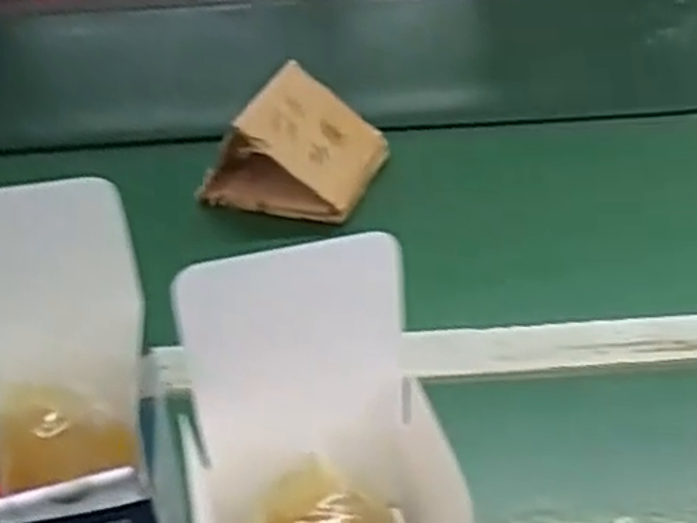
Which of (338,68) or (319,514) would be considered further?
(338,68)

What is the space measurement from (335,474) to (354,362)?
43mm

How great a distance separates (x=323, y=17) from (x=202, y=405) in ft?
2.316

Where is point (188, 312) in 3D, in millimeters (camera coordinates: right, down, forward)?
(-56, 18, 330)

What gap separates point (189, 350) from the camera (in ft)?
1.115

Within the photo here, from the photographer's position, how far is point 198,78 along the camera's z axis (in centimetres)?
87.7

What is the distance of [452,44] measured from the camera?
3.555 feet

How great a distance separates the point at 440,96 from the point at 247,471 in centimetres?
79.2

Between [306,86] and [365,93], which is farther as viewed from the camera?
[365,93]

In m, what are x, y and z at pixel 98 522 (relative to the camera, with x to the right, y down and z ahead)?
(-0.096, 0.100, 0.363)

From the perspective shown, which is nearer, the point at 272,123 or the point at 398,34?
the point at 272,123

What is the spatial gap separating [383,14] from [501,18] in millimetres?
146

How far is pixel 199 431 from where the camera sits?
0.356 m

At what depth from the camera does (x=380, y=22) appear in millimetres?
1034

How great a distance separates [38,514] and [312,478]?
4.04 inches

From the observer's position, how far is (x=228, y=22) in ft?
3.012

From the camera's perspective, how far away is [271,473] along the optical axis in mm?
374

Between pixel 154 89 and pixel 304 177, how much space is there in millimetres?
276

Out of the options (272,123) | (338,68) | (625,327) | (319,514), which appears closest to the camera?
(319,514)

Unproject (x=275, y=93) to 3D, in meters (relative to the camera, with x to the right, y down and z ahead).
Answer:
(-0.053, -0.121, 0.680)

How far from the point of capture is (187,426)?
13.94 inches

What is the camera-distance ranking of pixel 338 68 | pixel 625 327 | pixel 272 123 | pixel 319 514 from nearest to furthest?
1. pixel 319 514
2. pixel 625 327
3. pixel 272 123
4. pixel 338 68

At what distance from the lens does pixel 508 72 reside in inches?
43.46
